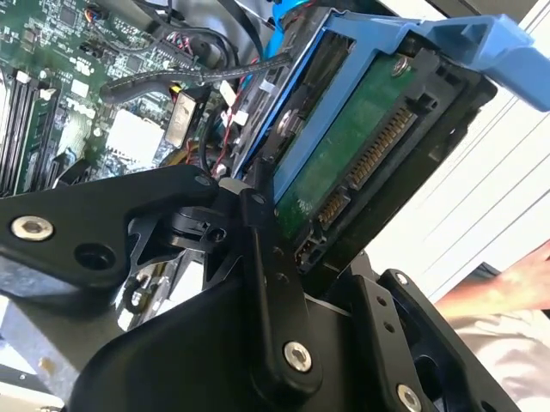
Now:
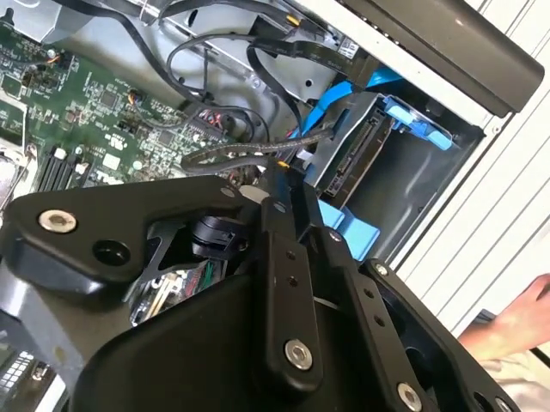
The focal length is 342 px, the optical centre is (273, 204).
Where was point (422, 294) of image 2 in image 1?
[413, 245]
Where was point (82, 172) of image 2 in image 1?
[47, 98]
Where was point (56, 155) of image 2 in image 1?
[18, 79]
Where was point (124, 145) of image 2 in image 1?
[91, 70]
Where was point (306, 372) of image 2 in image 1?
on the gripper
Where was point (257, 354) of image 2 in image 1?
on the gripper
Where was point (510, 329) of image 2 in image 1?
[512, 286]
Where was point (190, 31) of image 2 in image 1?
out of view
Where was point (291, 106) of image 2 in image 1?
[247, 26]
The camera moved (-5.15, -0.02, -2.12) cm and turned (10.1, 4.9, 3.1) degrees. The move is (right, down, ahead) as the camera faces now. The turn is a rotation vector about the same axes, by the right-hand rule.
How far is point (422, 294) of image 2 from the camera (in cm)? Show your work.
Match in image 1: (413, 245)
Lens distortion: small
With the camera's turn undone = (413, 245) rotated by (-10.1, -4.9, -3.1) degrees = (388, 299)
Parallax in x = 388 - 422 = -34 px
Pixels from centre = 388 - 273 = 115 px
Depth = (focal length * move right - pixels from centre * move ahead) / parallax = (342 * (-5.15) - 115 * (-2.12)) / (-34) = (-1761.3 - (-243.8)) / (-34) = -1517.5 / (-34) = 44.6 cm
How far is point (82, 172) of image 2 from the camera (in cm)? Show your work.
Match in image 1: (47, 98)
Lens distortion: small
With the camera's turn undone = (47, 98) rotated by (-10.1, -4.9, -3.1) degrees = (8, 170)
Parallax in x = 8 - 82 = -74 px
Pixels from centre = 8 - 273 = -265 px
Depth = (focal length * move right - pixels from centre * move ahead) / parallax = (342 * (-5.15) - (-265) * (-2.12)) / (-74) = (-1761.3 - 561.8) / (-74) = -2323.1 / (-74) = 31.4 cm
